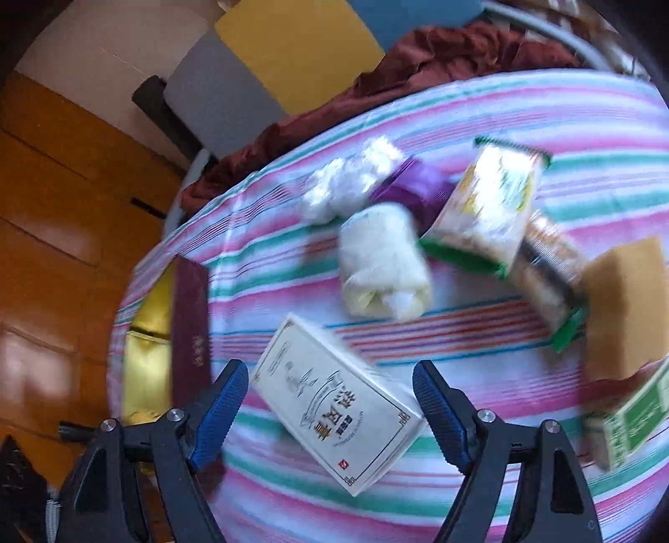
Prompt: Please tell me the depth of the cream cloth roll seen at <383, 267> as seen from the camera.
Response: The depth is 135mm.

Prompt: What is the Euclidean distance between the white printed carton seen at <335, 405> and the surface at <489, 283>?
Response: Approximately 114mm.

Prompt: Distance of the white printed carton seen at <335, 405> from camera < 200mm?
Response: yes

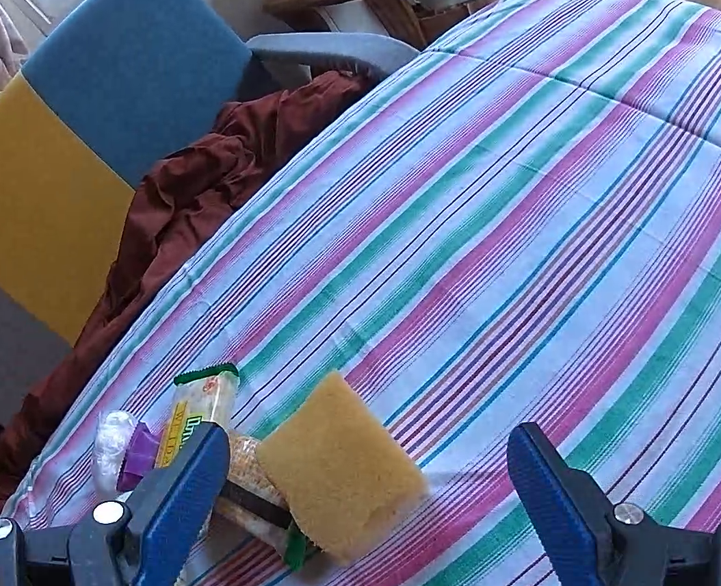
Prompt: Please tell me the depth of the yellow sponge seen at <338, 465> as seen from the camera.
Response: The depth is 161mm.

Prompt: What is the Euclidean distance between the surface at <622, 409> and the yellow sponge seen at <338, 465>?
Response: Approximately 125mm.

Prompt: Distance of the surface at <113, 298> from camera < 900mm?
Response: yes

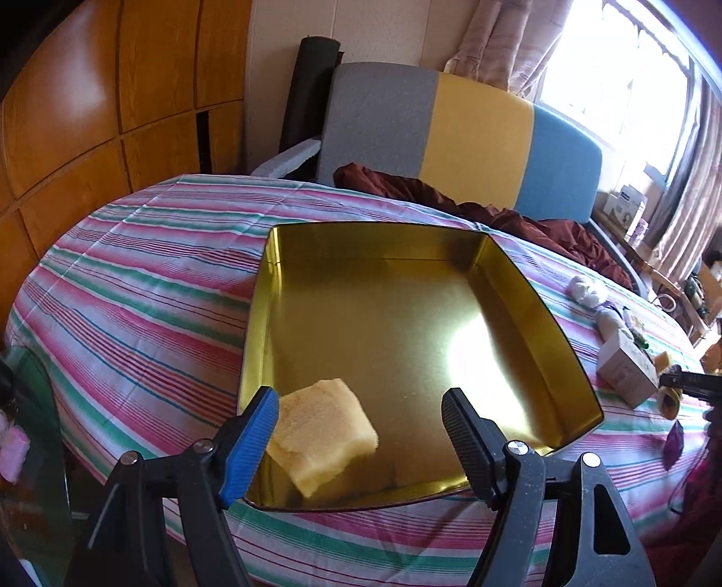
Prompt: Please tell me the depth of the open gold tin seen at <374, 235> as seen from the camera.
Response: The depth is 321mm.

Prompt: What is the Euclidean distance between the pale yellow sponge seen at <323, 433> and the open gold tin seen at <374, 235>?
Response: Approximately 238mm.

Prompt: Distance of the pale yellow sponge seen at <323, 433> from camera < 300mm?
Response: yes

